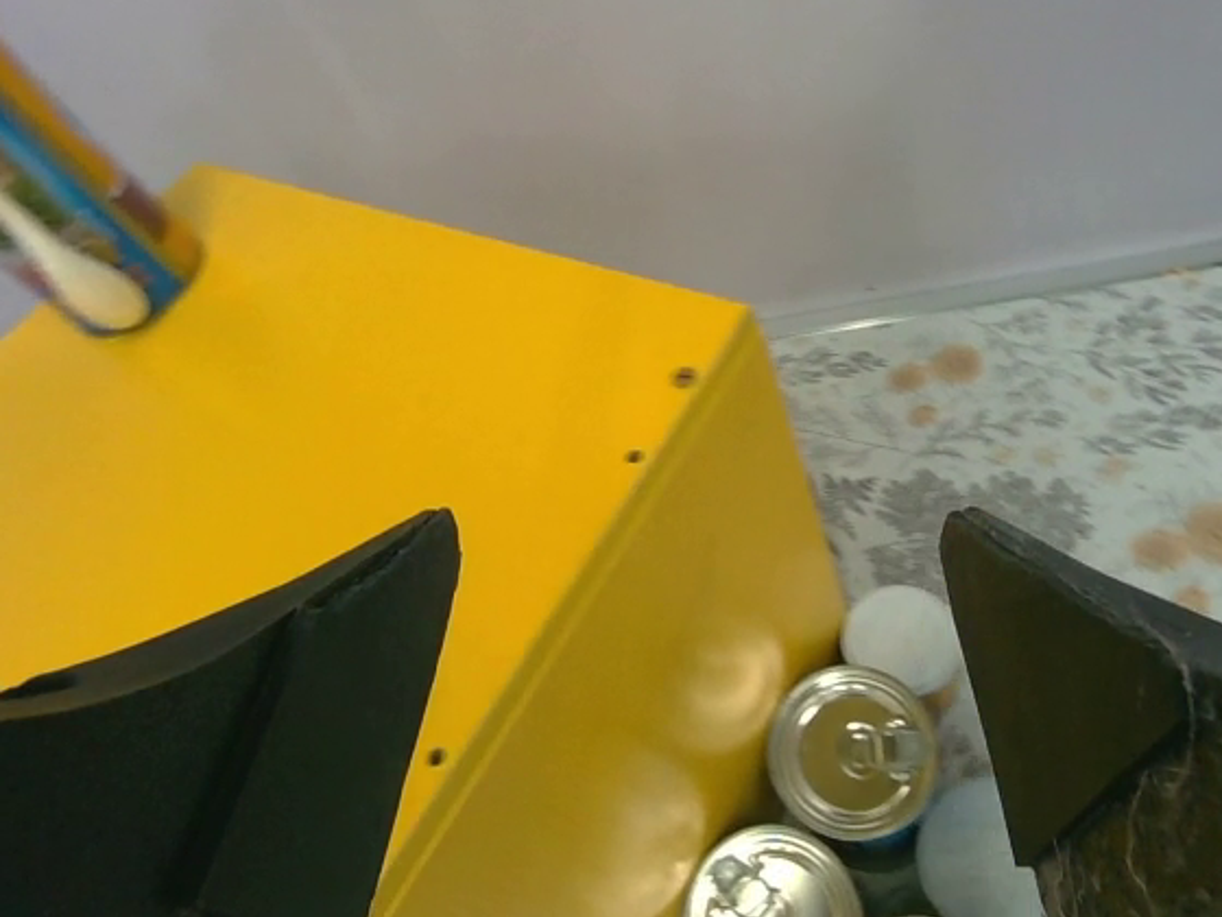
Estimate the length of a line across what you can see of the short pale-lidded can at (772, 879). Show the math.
True size ≈ 7.5 cm
Edges: (695, 879), (849, 879)
Size in pixels = 849 - 695 = 154 px
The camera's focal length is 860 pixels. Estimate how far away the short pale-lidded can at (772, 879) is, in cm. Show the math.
Depth = focal length × true size / size in pixels = 860 × 7.5 / 154 = 41.9 cm
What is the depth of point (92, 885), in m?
0.064
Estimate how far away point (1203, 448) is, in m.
0.586
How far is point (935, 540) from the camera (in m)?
0.599
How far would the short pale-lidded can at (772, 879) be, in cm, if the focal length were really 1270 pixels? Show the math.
Depth = focal length × true size / size in pixels = 1270 × 7.5 / 154 = 61.9 cm
